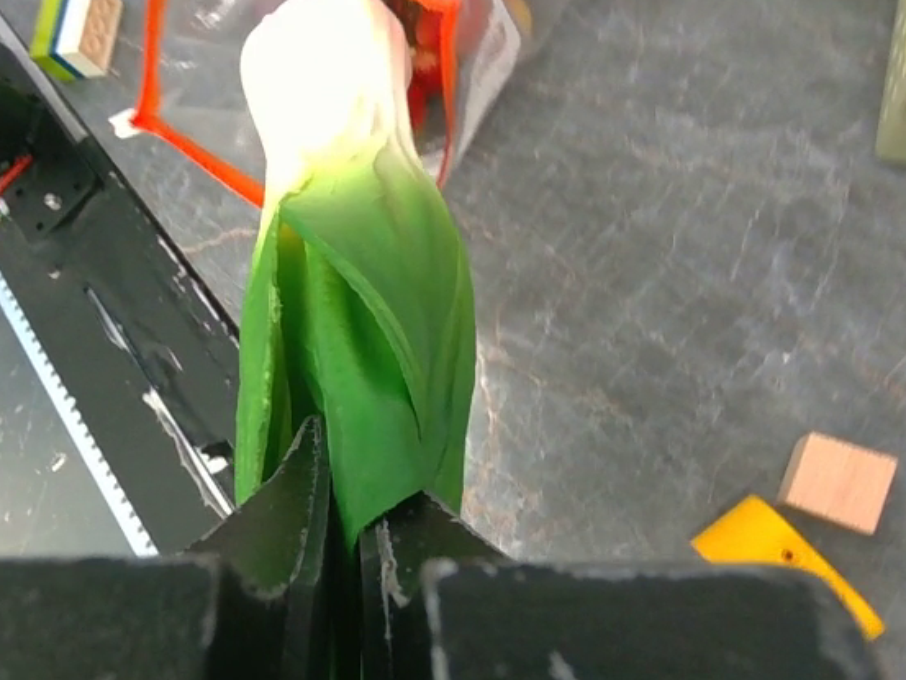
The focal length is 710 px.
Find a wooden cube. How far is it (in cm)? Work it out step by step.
Location: (836, 484)
Edges: (825, 518), (850, 444)
Span in the image = sqrt((850 - 825)**2 + (518 - 444)**2) = 78 px
Actual span ~ 3.1 cm
Depth = focal length * actual span / span in the image = 710 * 3.1 / 78 = 28.2 cm
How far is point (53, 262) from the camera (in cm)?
50.0
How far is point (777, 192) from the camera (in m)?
0.33
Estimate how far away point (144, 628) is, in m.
0.03
